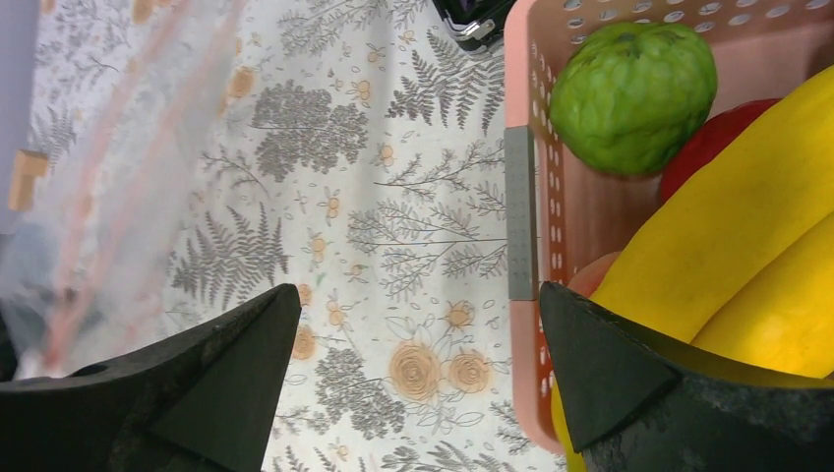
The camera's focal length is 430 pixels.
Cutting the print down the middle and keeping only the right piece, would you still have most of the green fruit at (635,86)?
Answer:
yes
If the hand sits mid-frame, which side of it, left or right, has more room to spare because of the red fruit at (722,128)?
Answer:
left
